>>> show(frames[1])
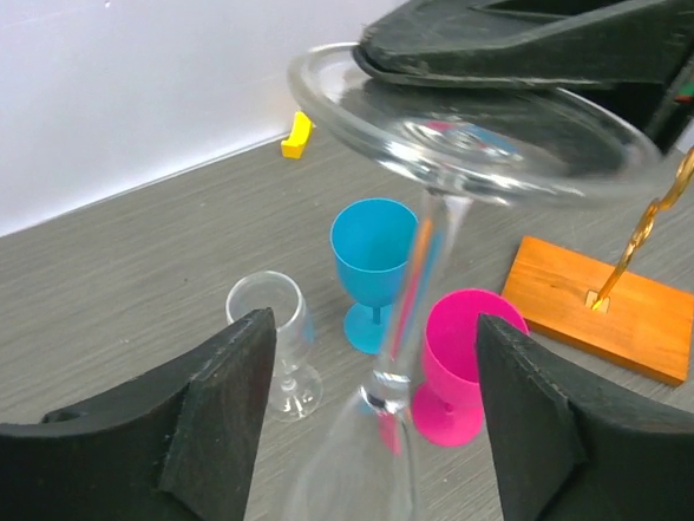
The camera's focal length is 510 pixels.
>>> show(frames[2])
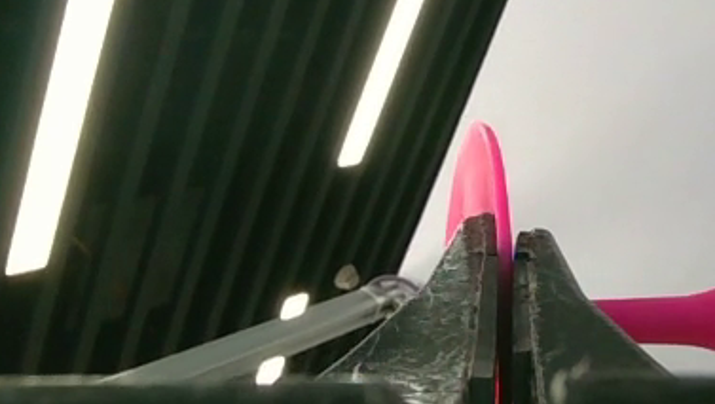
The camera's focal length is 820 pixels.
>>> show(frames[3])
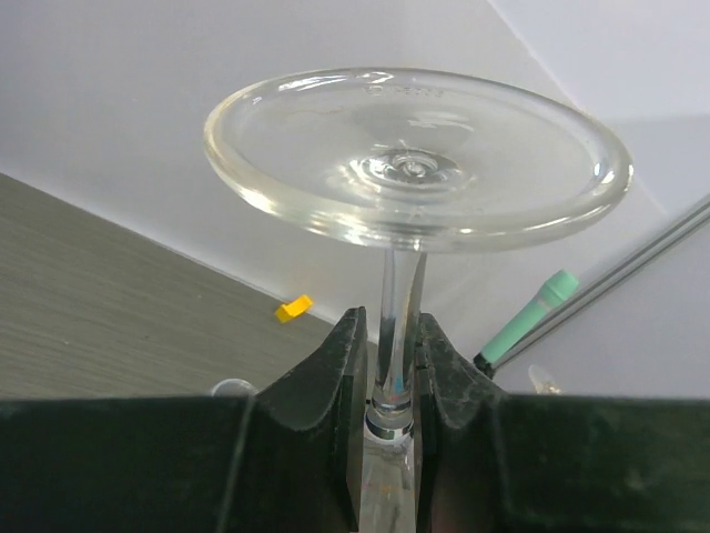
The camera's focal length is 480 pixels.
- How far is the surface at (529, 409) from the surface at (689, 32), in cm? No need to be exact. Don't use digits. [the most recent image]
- eighty-seven centimetres
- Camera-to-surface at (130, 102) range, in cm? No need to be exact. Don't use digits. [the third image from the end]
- sixty-five centimetres
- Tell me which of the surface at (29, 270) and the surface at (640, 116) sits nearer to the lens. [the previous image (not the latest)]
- the surface at (640, 116)
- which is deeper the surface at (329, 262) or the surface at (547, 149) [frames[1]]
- the surface at (329, 262)
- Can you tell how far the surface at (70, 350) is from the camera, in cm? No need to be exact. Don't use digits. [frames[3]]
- fifty-eight centimetres
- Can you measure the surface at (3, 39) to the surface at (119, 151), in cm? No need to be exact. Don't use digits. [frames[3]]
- seventeen centimetres
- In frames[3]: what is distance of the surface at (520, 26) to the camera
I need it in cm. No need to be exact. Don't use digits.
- sixty-four centimetres
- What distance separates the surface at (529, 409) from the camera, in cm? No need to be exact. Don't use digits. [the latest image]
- three centimetres
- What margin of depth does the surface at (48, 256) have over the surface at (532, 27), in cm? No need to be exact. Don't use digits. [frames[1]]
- fifty-four centimetres
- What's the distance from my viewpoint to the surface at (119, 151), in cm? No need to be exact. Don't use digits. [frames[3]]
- sixty-nine centimetres
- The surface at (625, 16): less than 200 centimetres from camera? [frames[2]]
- yes
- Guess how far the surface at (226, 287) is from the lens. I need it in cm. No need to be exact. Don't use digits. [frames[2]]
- two hundred fifty-eight centimetres
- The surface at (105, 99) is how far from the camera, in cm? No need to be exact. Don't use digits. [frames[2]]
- one hundred ninety-six centimetres
